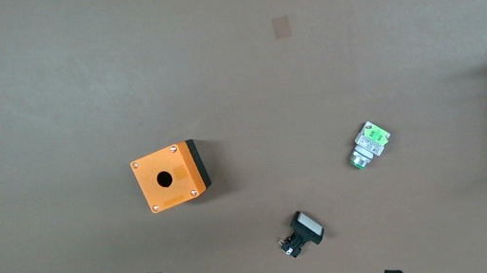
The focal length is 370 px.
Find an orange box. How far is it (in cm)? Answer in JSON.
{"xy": [172, 177], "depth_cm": 49.1}
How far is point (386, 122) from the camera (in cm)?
53.5
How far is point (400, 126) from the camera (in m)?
0.54
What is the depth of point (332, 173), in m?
0.55
